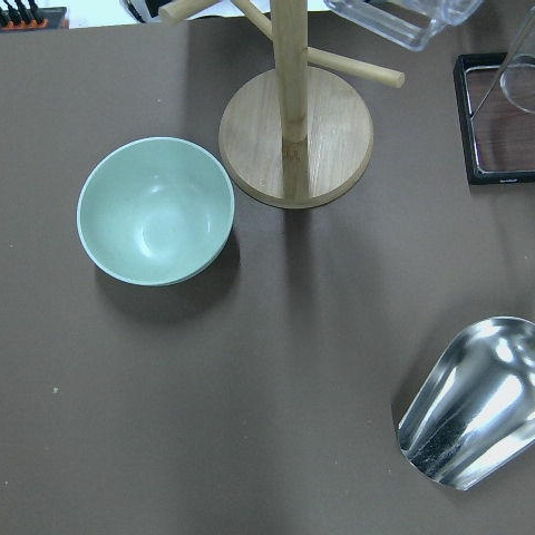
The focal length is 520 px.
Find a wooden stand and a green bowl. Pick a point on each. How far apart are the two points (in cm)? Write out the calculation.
Wooden stand: at (298, 134), depth ≈ 47.9 cm
Green bowl: at (155, 213), depth ≈ 48.3 cm
Gap in the image plane ≈ 15.2 cm
Depth gap = 48.3 - 47.9 = 0.4 cm
Straight-line distance = sqrt(gap in the image plane^2 + depth gap^2) = sqrt(15.2^2 + 0.4^2) = 15.2 cm
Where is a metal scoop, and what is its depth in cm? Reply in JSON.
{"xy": [488, 401], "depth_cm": 41.4}
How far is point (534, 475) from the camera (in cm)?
41.8
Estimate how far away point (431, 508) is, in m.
0.415
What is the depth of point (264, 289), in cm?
47.0
